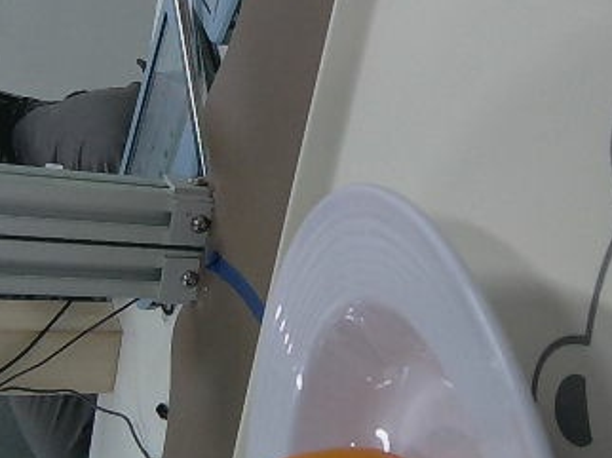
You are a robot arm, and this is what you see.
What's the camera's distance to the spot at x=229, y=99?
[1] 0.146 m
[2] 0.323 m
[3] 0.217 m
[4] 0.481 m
4
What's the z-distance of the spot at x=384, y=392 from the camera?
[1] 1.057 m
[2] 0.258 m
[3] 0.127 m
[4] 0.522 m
2
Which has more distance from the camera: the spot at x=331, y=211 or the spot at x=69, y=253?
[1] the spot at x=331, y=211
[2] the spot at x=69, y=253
2
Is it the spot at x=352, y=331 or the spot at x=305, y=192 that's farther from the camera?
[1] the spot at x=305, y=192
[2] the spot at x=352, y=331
1
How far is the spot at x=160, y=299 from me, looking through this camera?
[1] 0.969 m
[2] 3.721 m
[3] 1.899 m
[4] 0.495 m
4
